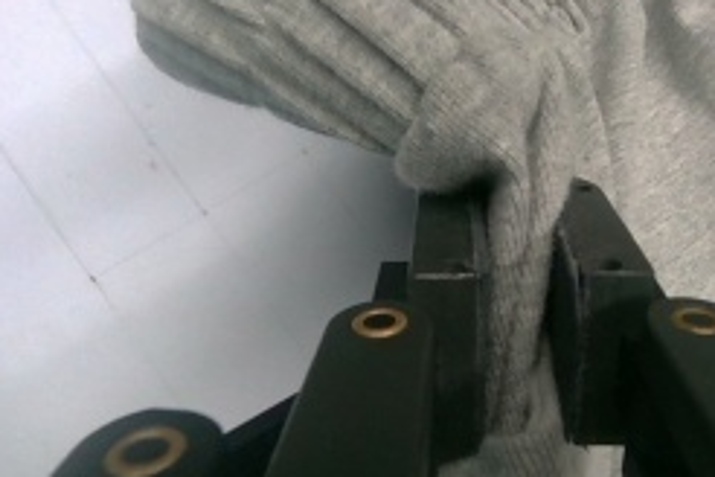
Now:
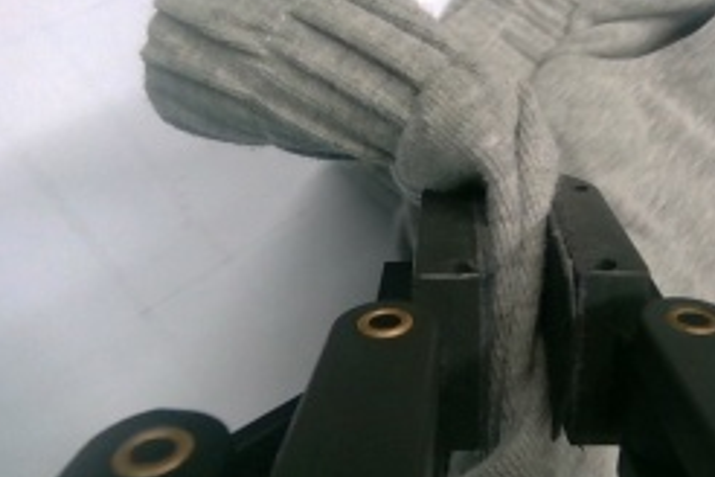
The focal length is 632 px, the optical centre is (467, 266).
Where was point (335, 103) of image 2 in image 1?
moved
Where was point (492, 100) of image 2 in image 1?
moved
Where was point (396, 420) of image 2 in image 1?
on the gripper
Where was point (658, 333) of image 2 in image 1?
on the gripper
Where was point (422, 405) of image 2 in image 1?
on the gripper
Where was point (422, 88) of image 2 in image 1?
moved
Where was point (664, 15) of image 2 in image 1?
out of view
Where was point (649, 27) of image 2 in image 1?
out of view
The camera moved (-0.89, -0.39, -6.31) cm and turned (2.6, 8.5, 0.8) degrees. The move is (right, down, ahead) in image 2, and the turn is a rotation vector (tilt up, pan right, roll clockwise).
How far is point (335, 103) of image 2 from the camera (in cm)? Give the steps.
Same point in image 1: it moved, so can't triangulate
Estimated depth ≈ 10.5 cm
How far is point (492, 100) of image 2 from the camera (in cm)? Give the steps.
Same point in image 1: it moved, so can't triangulate
Estimated depth ≈ 10.1 cm
